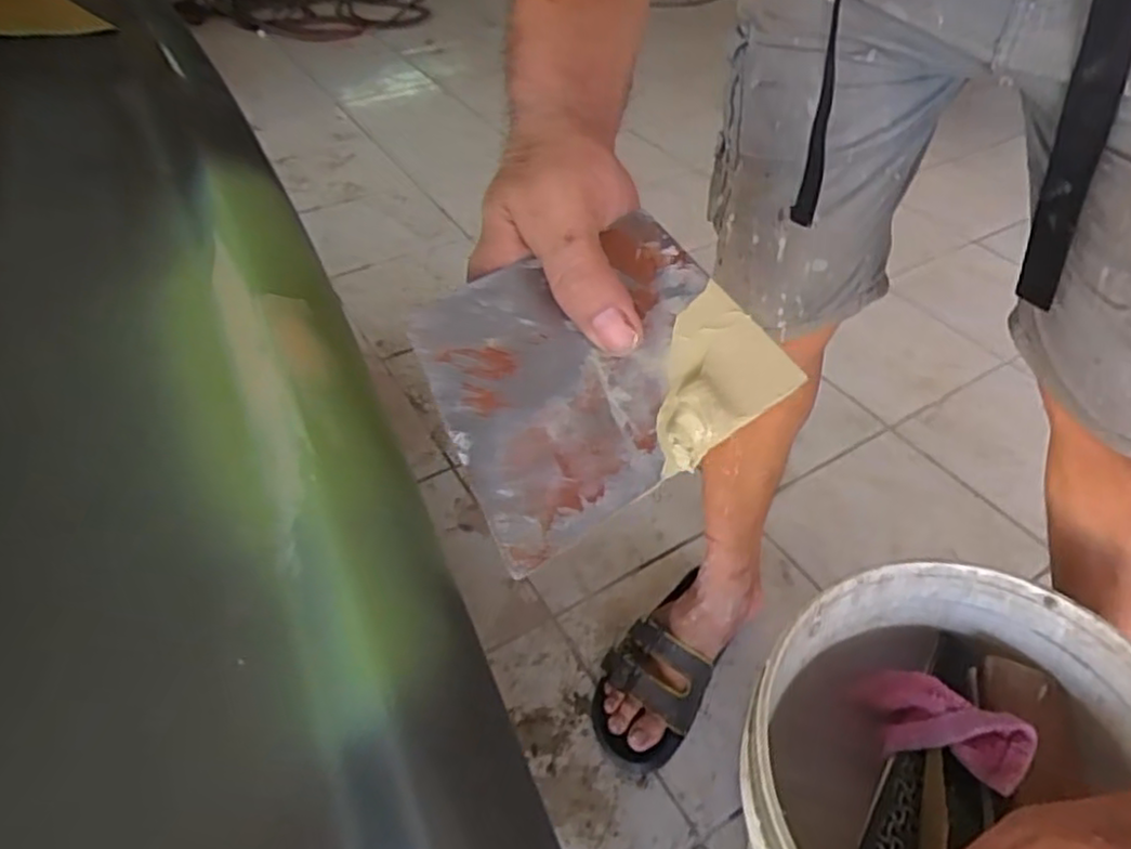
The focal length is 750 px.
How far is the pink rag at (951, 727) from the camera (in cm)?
56.1
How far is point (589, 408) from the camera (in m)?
0.28
